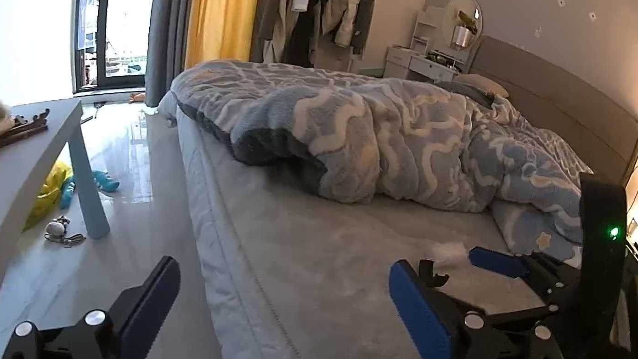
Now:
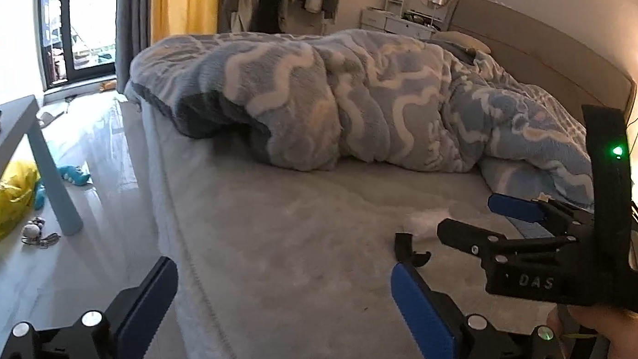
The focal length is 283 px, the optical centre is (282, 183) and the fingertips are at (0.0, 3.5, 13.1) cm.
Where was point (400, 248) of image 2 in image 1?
[423, 272]
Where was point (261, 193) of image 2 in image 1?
[312, 220]
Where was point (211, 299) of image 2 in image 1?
[275, 303]
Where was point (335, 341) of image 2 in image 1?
[377, 338]
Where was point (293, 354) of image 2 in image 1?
[345, 347]
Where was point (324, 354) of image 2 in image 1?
[368, 347]
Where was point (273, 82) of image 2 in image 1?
[333, 128]
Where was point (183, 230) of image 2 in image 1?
[244, 246]
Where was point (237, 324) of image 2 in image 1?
[298, 324]
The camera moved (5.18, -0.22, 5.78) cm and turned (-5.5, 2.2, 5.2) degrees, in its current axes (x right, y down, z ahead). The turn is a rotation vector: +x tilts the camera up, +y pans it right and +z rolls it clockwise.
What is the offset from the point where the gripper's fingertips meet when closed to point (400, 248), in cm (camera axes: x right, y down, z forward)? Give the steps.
Same point in image 1: (423, 272)
Lens distortion: too large to triangulate
Estimated depth ~ 26.5 cm
Right of the camera ~ 12.0 cm
Down from the camera ~ 6.7 cm
Offset = (right, down, depth) - fingertips = (12.0, 6.7, 26.5) - (0.0, 3.5, 13.1) = (12.0, 3.2, 13.4) cm
Between the fingers? no
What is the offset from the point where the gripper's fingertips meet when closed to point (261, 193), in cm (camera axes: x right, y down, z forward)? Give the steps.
Same point in image 1: (312, 220)
Lens distortion: small
With the camera's turn undone = (312, 220) rotated by (5.5, -2.2, -5.2) degrees = (303, 190)
Shift in x = 303 - 261 = 42 px
Pixels from centre = 303 - 282 = 21 px
Depth = (focal length * move right - pixels from centre * move ahead) / shift = (283 * 5.18 - 21 * 5.78) / 42 = (1465.94 - 121.38) / 42 = 1344.56 / 42 = 32.0 cm
Right of the camera = (x - centre x) * depth / focal length = (261 - 282) * 32.0 / 283 = -2.4 cm
Down from the camera = (y - centre y) * depth / focal length = (193 - 183) * 32.0 / 283 = 1.1 cm
Offset = (right, down, depth) - fingertips = (-2.4, 1.1, 32.0) - (0.0, 3.5, 13.1) = (-2.4, -2.4, 18.9) cm
Between the fingers? no
